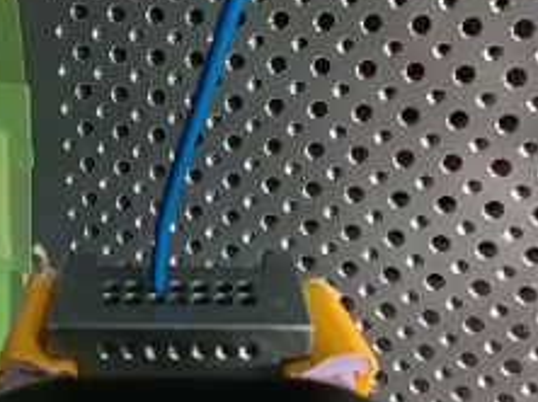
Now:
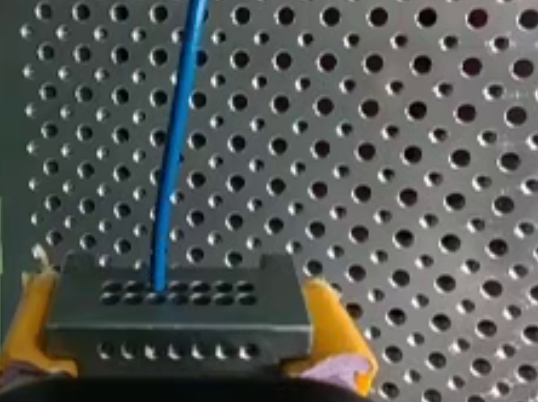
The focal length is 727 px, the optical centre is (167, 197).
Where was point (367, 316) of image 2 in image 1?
[413, 204]
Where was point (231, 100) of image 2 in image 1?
out of view
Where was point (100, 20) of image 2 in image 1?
out of view
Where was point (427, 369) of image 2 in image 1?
[475, 259]
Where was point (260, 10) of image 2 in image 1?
out of view
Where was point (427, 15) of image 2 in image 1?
out of view
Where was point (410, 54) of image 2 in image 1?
out of view
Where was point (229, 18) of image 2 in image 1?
out of view
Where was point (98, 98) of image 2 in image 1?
out of view
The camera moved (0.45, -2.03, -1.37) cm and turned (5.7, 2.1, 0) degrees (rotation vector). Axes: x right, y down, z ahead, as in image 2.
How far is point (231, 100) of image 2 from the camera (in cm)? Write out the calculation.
In image 1: out of view, so can't triangulate
Depth ~ 34.9 cm
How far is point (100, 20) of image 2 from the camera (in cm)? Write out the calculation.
In image 1: out of view, so can't triangulate
Depth ~ 35.7 cm
